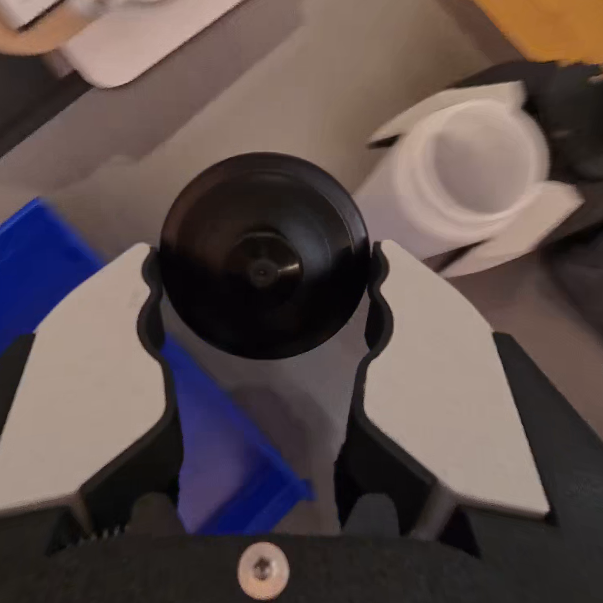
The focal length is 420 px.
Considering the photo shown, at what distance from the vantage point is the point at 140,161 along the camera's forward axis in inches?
14.94

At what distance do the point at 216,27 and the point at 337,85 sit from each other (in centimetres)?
13.1

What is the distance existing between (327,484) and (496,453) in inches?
13.83

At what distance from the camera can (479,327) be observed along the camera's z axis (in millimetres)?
95

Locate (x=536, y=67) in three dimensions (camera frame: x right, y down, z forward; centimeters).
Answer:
(14.2, -14.5, 26.3)

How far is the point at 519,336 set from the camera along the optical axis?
419 mm

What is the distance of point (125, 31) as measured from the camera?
376 millimetres

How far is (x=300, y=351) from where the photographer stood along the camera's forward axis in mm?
135

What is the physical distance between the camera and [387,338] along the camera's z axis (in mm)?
91

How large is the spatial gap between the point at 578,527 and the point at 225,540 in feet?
0.15

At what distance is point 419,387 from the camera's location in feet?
0.26

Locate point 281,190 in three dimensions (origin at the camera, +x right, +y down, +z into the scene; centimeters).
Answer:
(-0.6, -3.2, 11.8)

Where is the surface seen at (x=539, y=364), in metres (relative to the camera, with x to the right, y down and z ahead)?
(0.220, 0.056, 0.421)

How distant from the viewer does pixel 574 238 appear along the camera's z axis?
0.37m

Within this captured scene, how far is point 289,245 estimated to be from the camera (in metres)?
0.12
